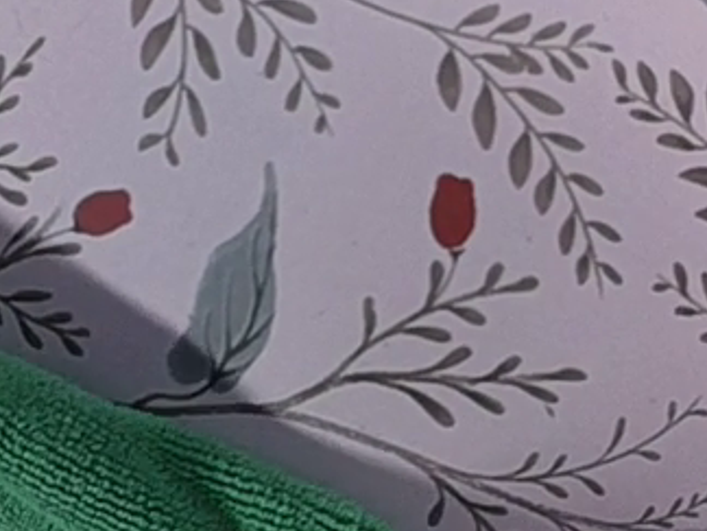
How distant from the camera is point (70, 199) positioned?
10.5 centimetres

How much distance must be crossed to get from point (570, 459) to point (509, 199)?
0.123 feet

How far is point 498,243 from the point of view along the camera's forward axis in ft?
0.320

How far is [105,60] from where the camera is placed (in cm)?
10.2

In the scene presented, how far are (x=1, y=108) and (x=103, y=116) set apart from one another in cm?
1.9

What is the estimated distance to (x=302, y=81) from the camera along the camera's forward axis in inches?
3.90

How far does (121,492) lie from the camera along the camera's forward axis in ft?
0.315

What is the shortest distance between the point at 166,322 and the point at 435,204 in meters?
0.042

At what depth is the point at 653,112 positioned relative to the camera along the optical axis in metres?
0.093

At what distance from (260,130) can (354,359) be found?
0.034 m

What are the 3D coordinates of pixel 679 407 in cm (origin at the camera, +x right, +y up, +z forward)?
(4.6, -2.0, 9.6)

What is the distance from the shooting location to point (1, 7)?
104 millimetres

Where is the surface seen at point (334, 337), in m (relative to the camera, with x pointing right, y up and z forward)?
(-0.003, -0.010, 0.102)

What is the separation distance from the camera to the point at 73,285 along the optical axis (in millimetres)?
106

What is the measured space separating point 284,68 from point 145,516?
0.211 ft

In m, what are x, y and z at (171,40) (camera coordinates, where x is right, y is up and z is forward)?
(-0.026, 0.032, 0.101)

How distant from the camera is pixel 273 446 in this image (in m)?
0.104

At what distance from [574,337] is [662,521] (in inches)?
1.24
